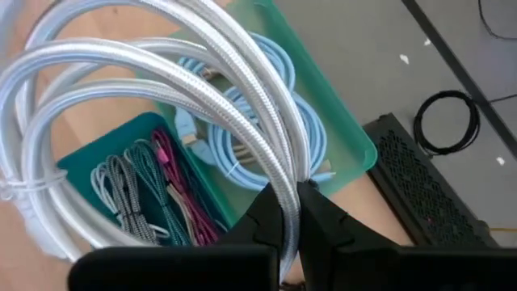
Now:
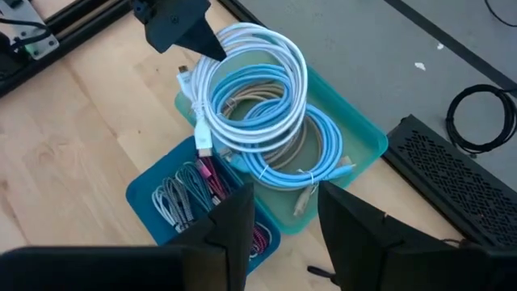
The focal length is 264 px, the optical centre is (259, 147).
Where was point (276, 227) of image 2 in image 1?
hidden
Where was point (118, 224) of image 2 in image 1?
hidden
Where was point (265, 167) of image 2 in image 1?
[235, 164]
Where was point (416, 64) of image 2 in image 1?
[401, 56]
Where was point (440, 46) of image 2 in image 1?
[427, 42]
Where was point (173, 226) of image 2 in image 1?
[114, 214]
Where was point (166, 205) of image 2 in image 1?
[107, 187]
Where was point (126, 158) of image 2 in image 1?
[63, 120]
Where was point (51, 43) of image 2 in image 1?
out of view
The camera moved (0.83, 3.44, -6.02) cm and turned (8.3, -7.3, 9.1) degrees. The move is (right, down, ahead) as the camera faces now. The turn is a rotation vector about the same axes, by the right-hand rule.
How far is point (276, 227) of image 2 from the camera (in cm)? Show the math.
Match in image 1: hidden, so can't triangulate
Depth by eye ≈ 32.0 cm
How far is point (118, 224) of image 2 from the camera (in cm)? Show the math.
Match in image 1: hidden, so can't triangulate
Depth by eye ≈ 39.4 cm
